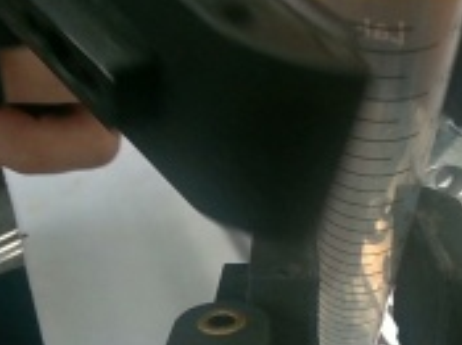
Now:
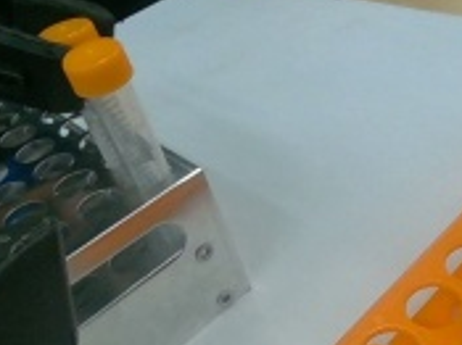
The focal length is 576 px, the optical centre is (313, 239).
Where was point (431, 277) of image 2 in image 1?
out of view
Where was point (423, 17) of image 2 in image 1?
out of view
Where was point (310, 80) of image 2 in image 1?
out of view
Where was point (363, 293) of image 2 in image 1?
out of view
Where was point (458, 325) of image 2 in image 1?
out of view
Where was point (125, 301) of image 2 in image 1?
out of view
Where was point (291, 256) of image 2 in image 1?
out of view
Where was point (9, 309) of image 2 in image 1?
on the gripper
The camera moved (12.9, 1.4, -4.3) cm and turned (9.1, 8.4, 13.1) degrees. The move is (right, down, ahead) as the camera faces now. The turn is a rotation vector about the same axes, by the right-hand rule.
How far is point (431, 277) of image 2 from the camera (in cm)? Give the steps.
Match in image 1: out of view, so can't triangulate
Depth by eye ≈ 19.3 cm
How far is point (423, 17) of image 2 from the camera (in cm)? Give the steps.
Match in image 1: out of view, so can't triangulate
Depth by eye ≈ 45.2 cm
